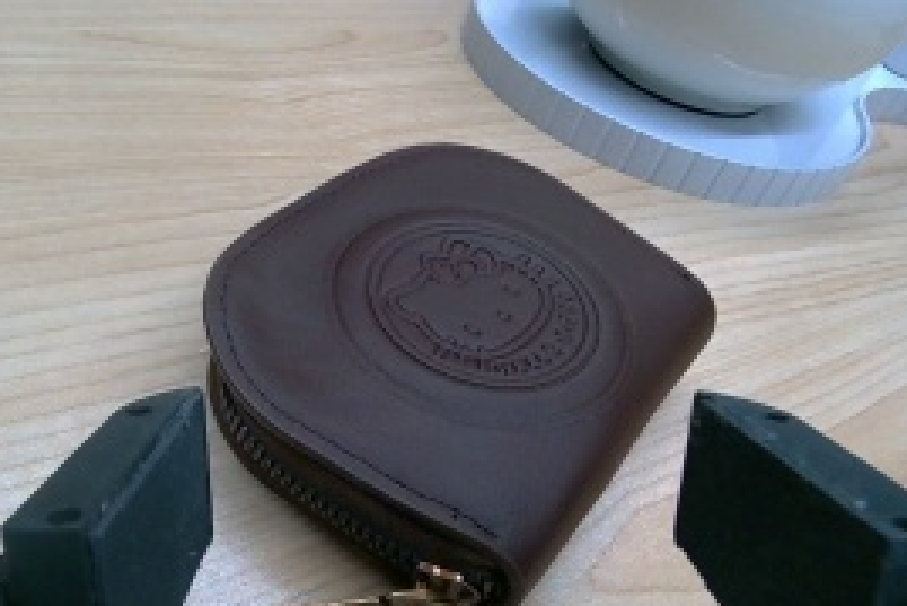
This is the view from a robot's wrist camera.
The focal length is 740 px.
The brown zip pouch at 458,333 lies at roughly 146mm from the camera.
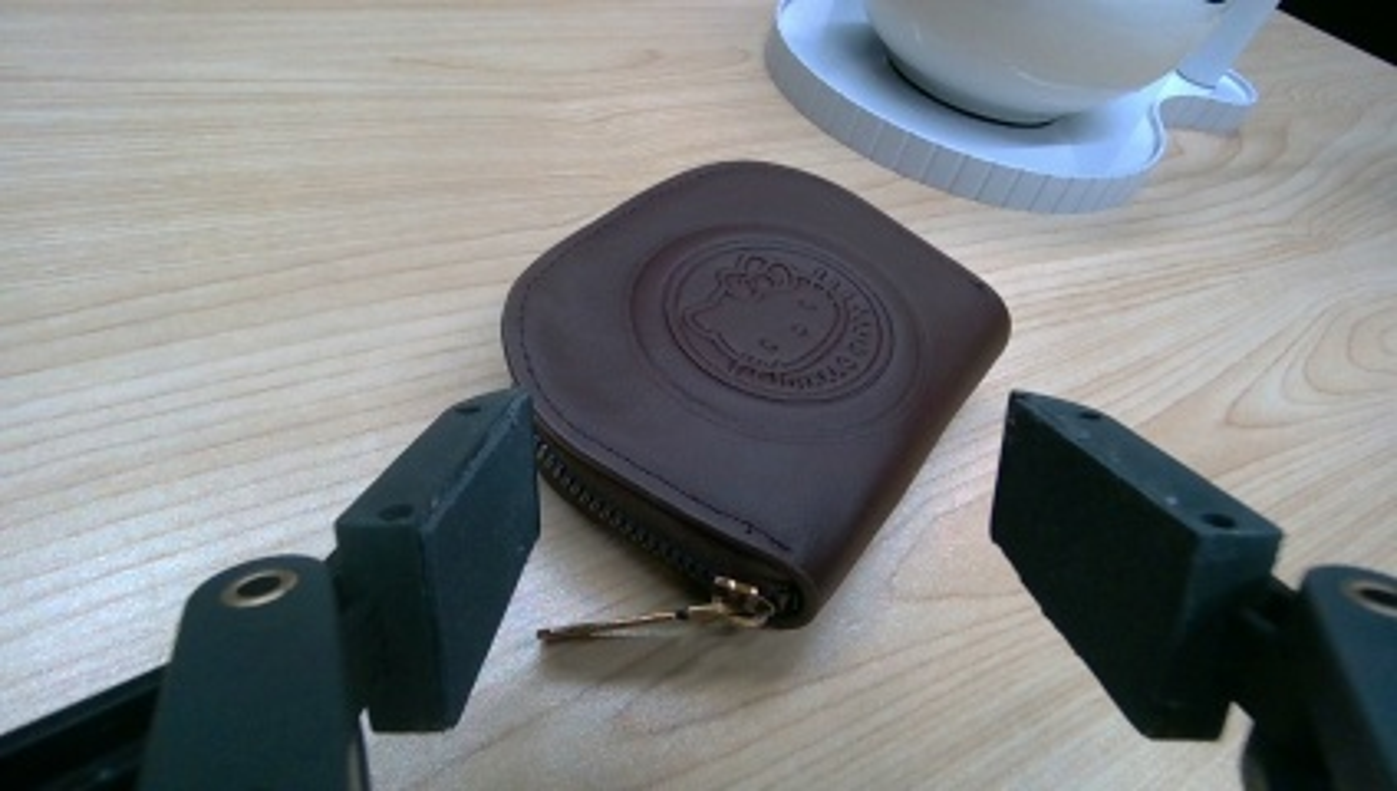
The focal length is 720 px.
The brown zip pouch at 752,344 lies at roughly 145mm from the camera.
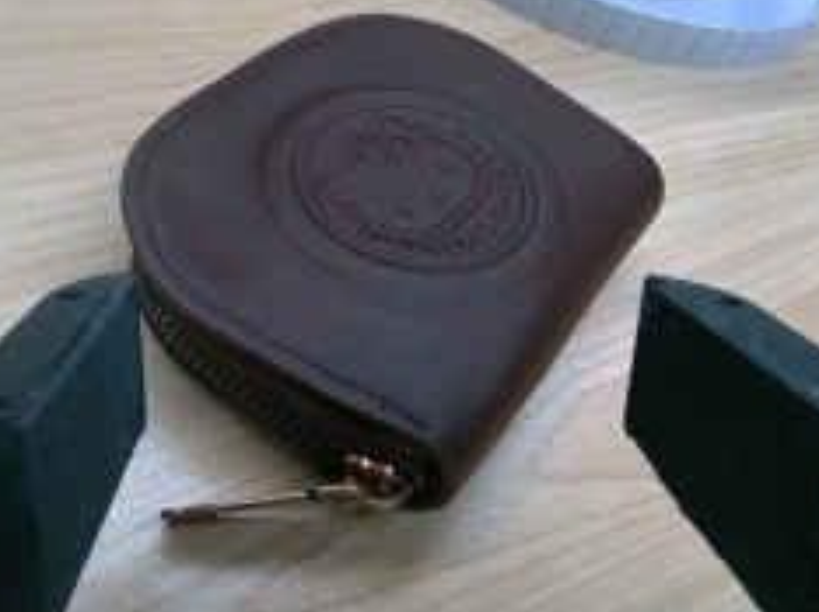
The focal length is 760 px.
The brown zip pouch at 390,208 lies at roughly 145mm from the camera.
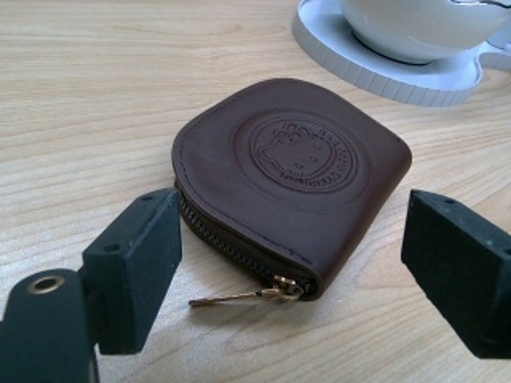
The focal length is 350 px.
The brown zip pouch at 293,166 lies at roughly 146mm from the camera.
